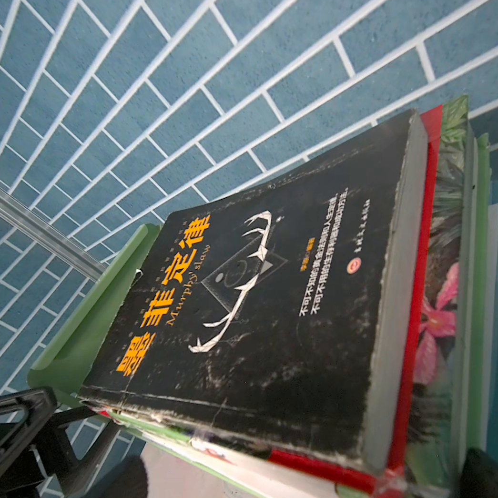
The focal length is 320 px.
Along the approach vector, what's the offset from the TCP to the black book? Roughly is fine.
Answer: 5 centimeters.
What direction, left or right, puts the gripper in line with the black book?
Answer: Left.
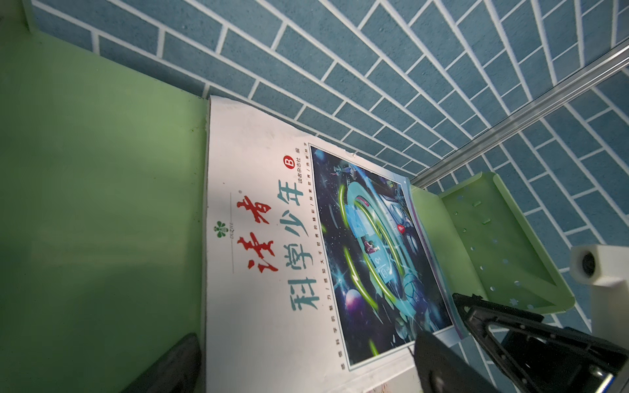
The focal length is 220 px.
Along the approach vector, what's the offset from the TCP to the sci-fi book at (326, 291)? Roughly is fine.
Answer: 5 centimeters.
What direction, left or right, puts the gripper in line with the sci-fi book?
Answer: Right.
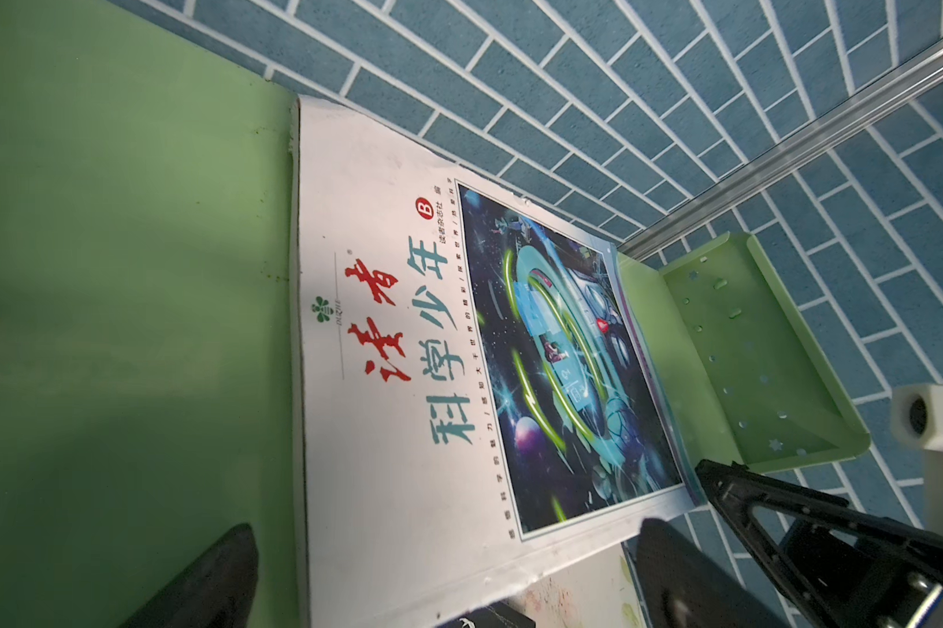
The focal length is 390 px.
Along the approach vector, what's the offset from the TCP to the sci-fi book? Roughly is fine.
Answer: 5 centimeters.
What direction, left or right, puts the gripper in line with the sci-fi book?
Answer: Right.
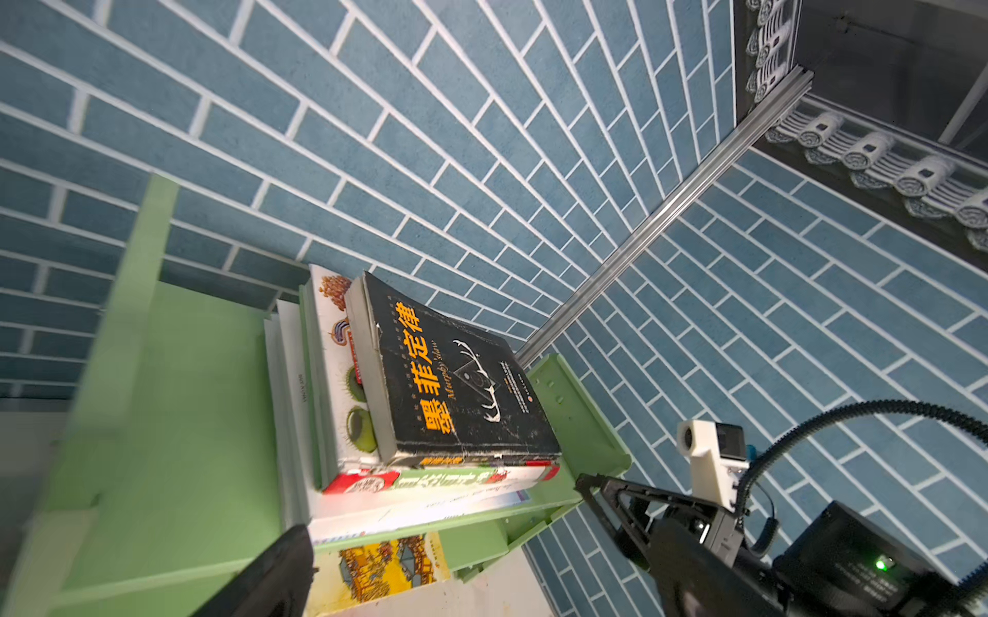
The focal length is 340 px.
Along the approach vector, what's the offset from the TCP to the black book? Roughly is fine.
Answer: 16 centimeters.
What direction, left or right, puts the gripper in line with the black book?
Answer: Left.
